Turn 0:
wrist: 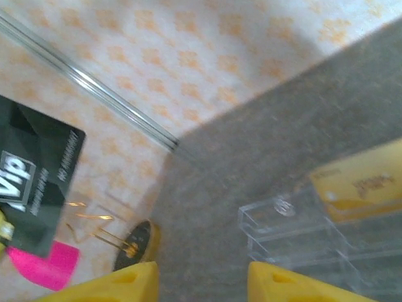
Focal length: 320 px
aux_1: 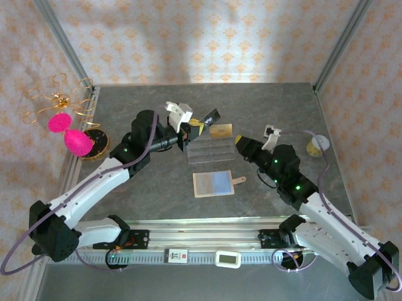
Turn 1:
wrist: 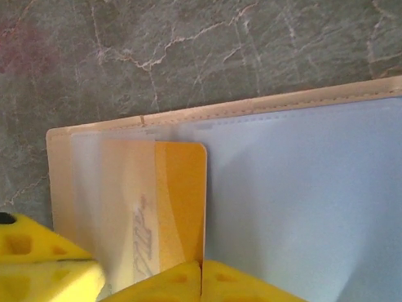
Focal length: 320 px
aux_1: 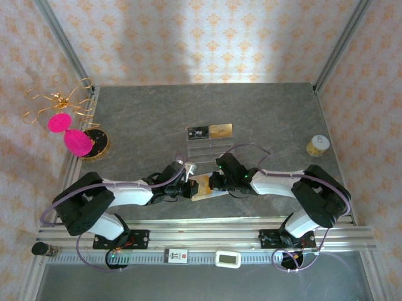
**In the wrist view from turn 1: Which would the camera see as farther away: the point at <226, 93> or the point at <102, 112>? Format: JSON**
{"estimate": "point at <102, 112>"}

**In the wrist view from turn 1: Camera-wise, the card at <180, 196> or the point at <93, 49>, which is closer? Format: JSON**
{"estimate": "card at <180, 196>"}

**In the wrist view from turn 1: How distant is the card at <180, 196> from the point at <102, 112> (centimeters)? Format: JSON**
{"estimate_cm": 5.3}

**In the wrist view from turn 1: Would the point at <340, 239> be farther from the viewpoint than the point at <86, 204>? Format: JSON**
{"estimate": false}

